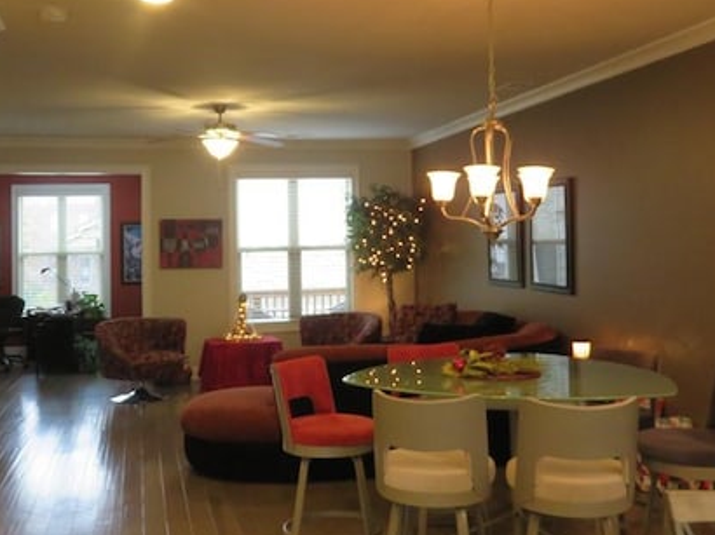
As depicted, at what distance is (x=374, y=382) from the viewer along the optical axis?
361 centimetres

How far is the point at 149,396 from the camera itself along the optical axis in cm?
812

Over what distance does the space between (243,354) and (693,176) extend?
398cm

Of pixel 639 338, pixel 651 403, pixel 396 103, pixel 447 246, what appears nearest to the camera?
pixel 651 403

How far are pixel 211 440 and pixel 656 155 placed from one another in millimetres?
3332

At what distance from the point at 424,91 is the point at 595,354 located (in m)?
2.73

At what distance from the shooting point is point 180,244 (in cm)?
946

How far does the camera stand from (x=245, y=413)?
5.25 m

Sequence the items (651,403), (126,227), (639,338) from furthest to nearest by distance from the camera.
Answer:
1. (126,227)
2. (639,338)
3. (651,403)

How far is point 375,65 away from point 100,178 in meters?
6.82

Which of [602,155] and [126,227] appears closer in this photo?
[602,155]

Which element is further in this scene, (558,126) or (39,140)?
(39,140)

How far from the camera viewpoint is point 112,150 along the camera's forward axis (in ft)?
30.4

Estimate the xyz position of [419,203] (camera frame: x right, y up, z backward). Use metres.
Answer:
(0.68, 0.72, -9.20)

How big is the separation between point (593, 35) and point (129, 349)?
215 inches

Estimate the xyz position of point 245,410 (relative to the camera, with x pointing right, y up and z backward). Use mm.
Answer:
(-707, -892, -5275)

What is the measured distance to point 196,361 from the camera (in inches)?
376

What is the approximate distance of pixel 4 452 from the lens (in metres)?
6.02

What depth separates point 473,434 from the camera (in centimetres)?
314

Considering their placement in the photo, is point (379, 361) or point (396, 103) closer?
point (379, 361)

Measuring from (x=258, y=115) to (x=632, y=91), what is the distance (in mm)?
3479

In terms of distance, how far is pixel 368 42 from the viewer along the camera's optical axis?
4.88 meters

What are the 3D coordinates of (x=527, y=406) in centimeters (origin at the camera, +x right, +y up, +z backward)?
(60, -49, -304)
